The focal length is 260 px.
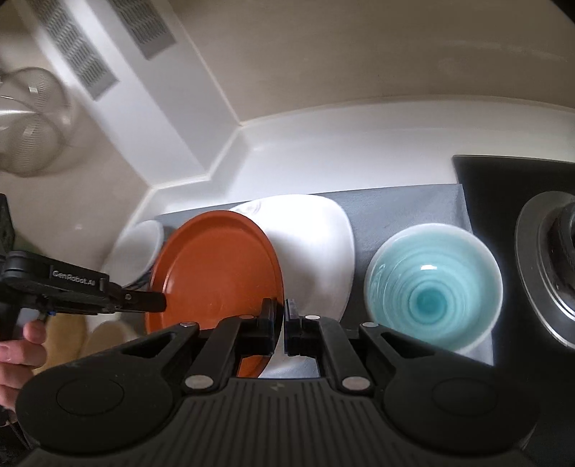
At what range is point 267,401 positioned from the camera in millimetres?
51

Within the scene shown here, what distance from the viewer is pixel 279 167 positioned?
17.32 inches

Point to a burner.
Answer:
(550,269)

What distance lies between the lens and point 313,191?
14.73 inches

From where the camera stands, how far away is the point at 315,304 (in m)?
0.249

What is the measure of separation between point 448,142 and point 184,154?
0.409 metres

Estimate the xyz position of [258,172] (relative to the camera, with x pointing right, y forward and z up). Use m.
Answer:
(-0.036, 0.453, 0.121)

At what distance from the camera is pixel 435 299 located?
223 millimetres

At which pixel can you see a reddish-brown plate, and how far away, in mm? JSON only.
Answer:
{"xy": [216, 273], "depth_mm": 204}

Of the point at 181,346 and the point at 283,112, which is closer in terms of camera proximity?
the point at 181,346

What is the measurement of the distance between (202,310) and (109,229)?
31.3 centimetres

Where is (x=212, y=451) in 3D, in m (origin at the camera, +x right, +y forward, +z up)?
(-0.012, 0.036, -0.037)

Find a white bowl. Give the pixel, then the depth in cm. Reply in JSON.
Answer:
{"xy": [137, 248], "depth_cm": 36.5}

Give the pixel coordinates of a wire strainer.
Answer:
(32, 122)

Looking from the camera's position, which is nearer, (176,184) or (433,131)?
(433,131)

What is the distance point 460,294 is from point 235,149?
42.2 cm

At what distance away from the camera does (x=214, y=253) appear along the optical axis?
211mm

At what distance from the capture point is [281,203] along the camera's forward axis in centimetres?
33.3

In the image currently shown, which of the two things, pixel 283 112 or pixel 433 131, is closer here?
pixel 433 131

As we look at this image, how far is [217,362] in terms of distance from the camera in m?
0.065

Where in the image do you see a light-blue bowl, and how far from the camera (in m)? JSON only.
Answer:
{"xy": [431, 287], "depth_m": 0.228}

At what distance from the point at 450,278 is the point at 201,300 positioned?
22.9 centimetres
